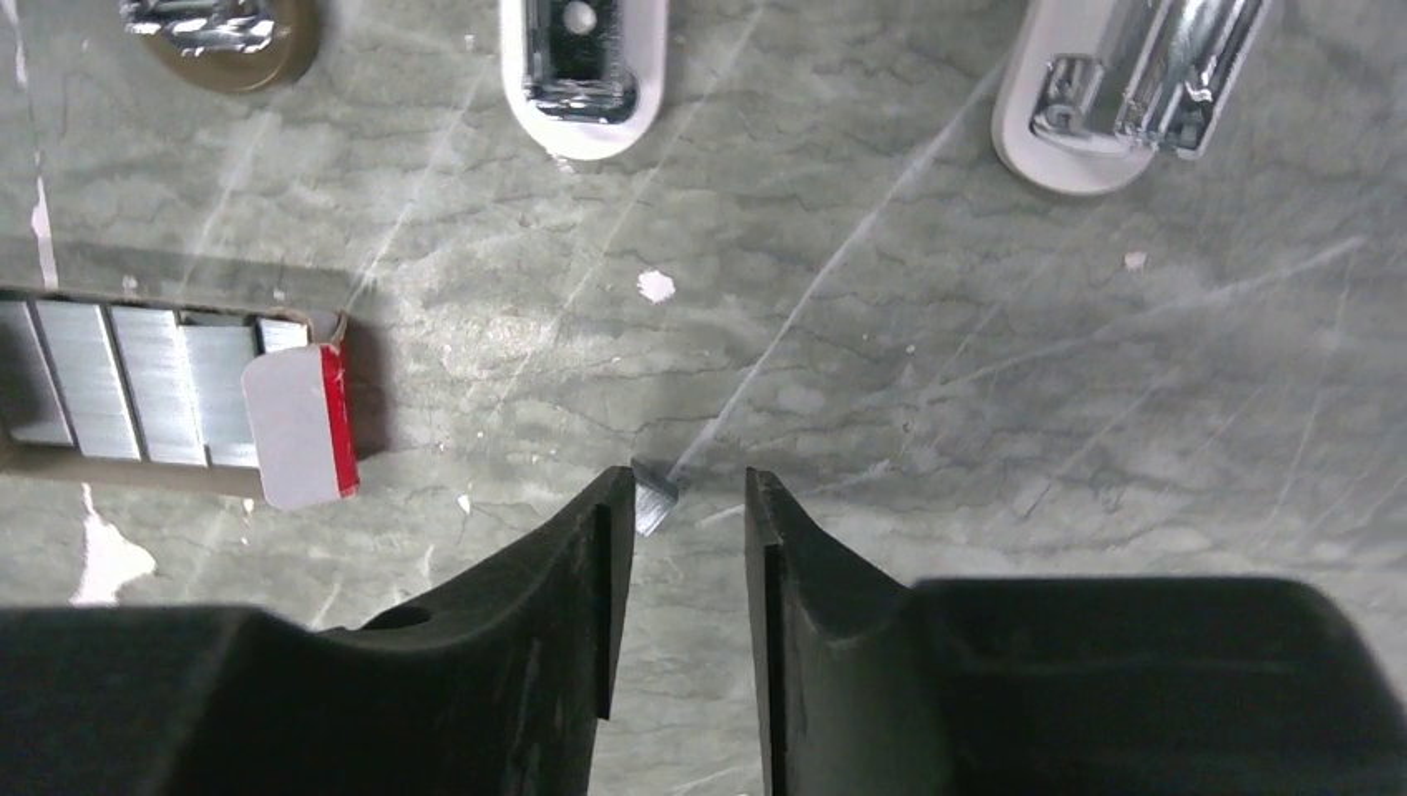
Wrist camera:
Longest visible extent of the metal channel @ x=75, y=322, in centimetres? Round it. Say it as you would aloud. Three centimetres
